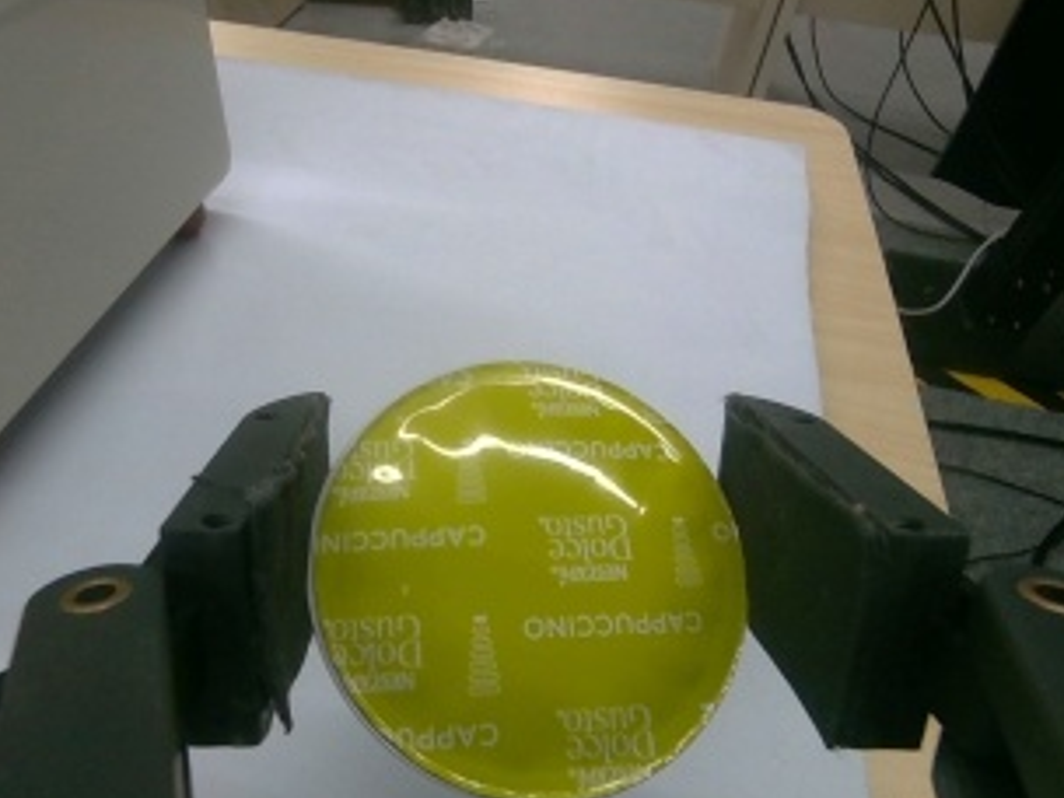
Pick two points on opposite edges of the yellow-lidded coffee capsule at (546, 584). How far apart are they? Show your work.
Actual size: about 4.3 cm
Opposite edges: (313, 584), (743, 584)
Size in pixels = 743 - 313 = 430 px
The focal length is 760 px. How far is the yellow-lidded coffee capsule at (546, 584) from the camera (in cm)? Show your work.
Distance = focal length * actual size / size in pixels = 760 * 4.3 / 430 = 7.6 cm
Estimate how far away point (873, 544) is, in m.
0.068
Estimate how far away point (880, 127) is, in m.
1.660
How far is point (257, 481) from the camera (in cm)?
7.6
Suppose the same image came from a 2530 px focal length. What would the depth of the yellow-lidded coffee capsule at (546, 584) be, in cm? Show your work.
Distance = focal length * actual size / size in pixels = 2530 * 4.3 / 430 = 25.3 cm
